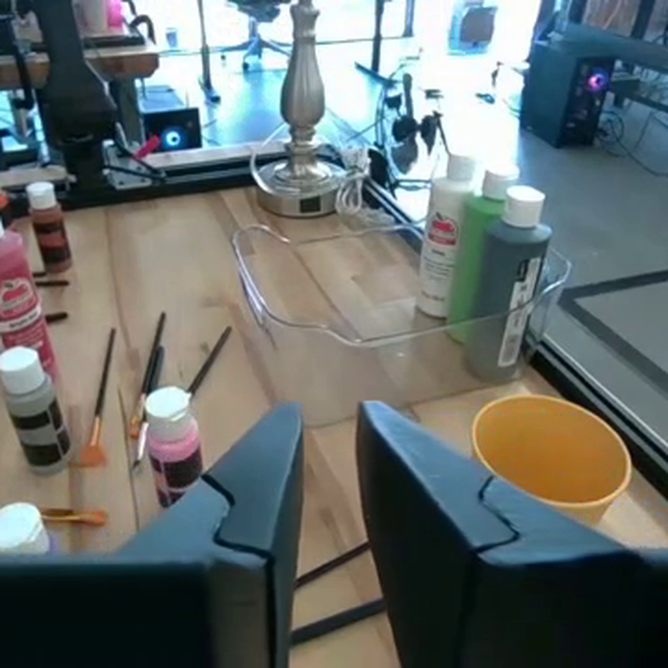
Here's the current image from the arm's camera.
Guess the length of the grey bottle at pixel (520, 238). The length of the grey bottle at pixel (520, 238) is about 16.3 centimetres.
